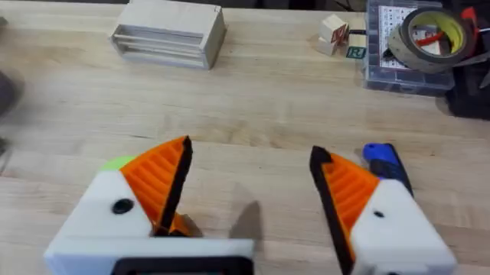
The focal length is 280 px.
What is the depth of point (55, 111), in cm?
49.6
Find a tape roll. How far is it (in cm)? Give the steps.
Location: (431, 63)
Edge pixels: (405, 65), (457, 16)
Size in pixels = √((457 - 405)² + (65 - 16)²) = 71 px
Real size ≈ 11.2 cm
Distance = focal length · real size / size in pixels = 280 · 11.2 / 71 = 44.2 cm
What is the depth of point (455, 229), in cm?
36.9
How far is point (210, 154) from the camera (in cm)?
44.0
